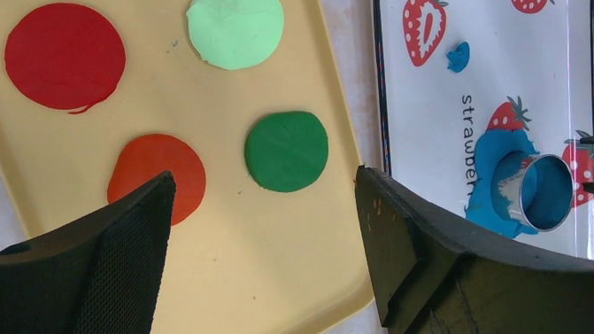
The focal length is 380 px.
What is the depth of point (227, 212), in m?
0.27
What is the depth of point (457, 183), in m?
0.34
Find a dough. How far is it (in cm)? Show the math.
Location: (235, 13)
Opposite edges: (189, 23), (283, 23)
Size in pixels = 283 - 189 = 94 px
Actual size ≈ 6.6 cm
Depth = focal length · actual size / size in pixels = 380 · 6.6 / 94 = 26.7 cm
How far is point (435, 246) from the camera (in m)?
0.08
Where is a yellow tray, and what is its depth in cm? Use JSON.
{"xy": [266, 276], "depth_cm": 27.9}
